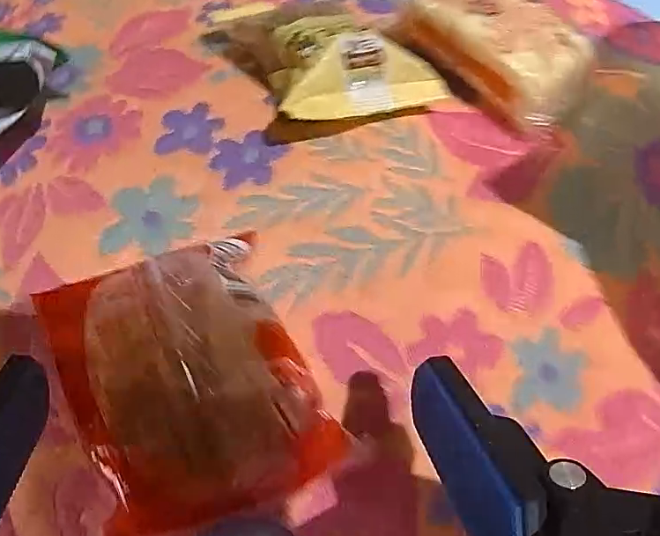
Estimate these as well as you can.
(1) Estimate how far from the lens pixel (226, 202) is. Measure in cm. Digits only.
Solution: 16.9
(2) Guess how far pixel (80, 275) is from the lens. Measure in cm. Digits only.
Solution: 14.8
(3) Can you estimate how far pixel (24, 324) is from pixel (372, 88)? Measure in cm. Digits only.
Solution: 14.0
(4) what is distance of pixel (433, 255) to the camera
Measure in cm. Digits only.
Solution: 16.3
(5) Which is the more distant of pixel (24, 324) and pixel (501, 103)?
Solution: pixel (501, 103)
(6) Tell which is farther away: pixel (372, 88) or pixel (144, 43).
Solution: pixel (144, 43)
